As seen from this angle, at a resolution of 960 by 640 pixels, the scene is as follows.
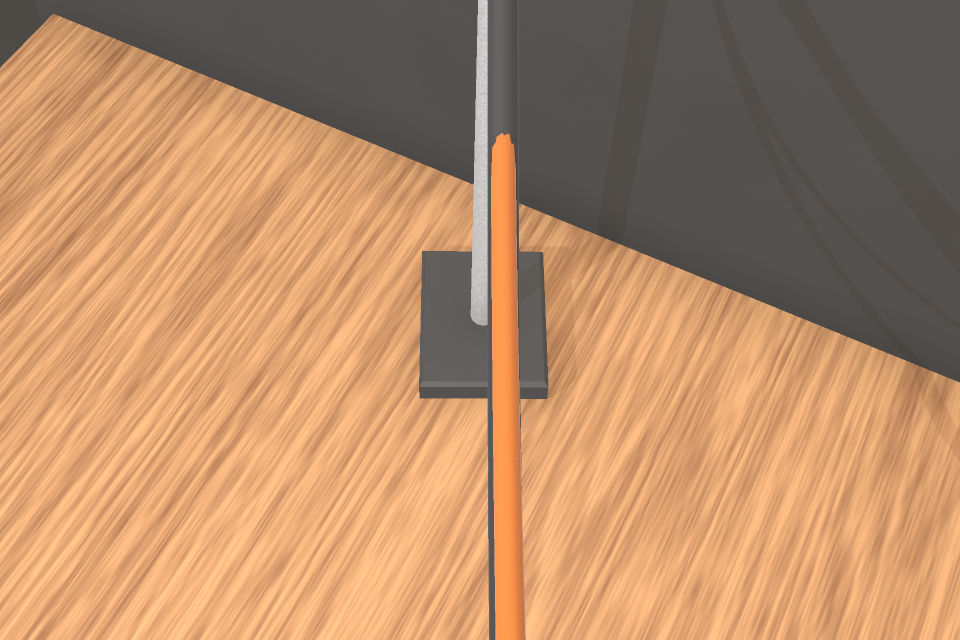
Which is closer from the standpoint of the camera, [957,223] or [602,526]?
[957,223]

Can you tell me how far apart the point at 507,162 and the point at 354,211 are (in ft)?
1.041

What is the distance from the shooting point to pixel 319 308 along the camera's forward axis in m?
0.640

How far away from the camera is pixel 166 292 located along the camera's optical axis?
644 mm

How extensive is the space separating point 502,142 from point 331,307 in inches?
11.37

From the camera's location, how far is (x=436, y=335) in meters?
0.615

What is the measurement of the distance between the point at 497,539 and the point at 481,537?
26.1 centimetres

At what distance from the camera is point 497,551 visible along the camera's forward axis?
1.037ft

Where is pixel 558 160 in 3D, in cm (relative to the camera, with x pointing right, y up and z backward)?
(3.9, 7.9, -63.6)

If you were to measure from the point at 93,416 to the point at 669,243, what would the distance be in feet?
0.966

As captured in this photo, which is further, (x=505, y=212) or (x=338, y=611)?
(x=338, y=611)

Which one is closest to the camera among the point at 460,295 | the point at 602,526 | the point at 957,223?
the point at 957,223

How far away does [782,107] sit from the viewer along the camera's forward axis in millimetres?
539

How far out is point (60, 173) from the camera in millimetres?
684

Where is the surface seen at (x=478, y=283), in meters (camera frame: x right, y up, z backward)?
(-0.001, 0.017, -0.590)

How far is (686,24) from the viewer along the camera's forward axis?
528 millimetres

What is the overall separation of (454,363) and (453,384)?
0.011m

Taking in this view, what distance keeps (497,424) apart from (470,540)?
9.89 inches

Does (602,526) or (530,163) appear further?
(530,163)

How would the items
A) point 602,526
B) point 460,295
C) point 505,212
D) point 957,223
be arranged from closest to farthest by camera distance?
point 505,212 < point 957,223 < point 602,526 < point 460,295

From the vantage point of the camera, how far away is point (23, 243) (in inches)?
25.93

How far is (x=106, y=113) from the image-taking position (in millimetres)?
708

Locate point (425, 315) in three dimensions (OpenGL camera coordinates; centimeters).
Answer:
(-2.7, 0.2, -62.1)
